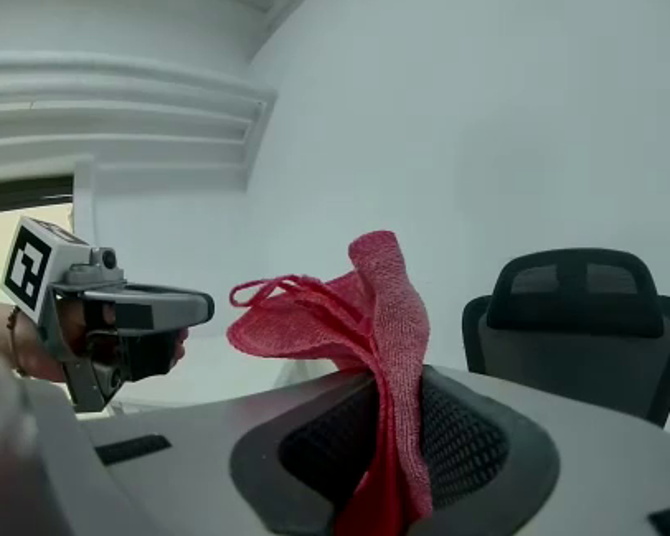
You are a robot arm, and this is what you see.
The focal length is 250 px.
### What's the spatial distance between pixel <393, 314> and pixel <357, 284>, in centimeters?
Roughly 2.2 centimetres

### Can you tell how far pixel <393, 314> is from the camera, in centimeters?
Roughly 9.8 centimetres

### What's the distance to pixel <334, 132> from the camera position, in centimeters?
Roughly 96.8 centimetres

